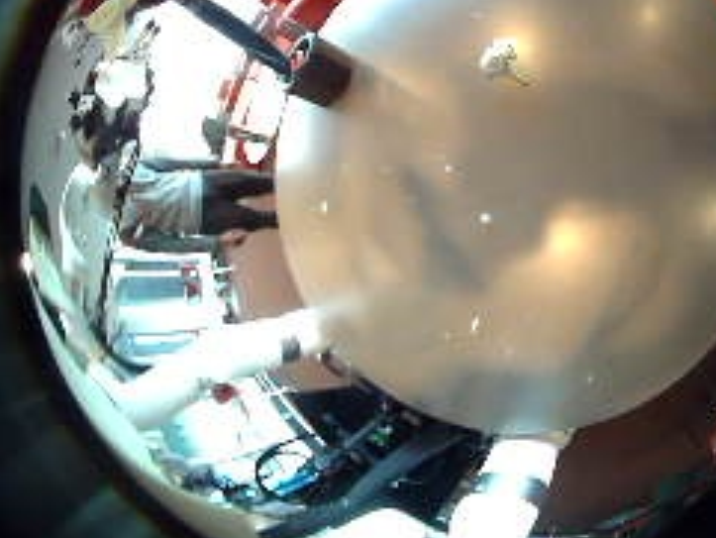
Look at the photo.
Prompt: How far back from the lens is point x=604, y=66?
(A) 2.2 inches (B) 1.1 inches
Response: (A) 2.2 inches

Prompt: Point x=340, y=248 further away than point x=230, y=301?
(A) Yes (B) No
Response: (B) No

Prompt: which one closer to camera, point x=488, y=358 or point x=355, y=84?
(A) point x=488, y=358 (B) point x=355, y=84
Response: (A) point x=488, y=358

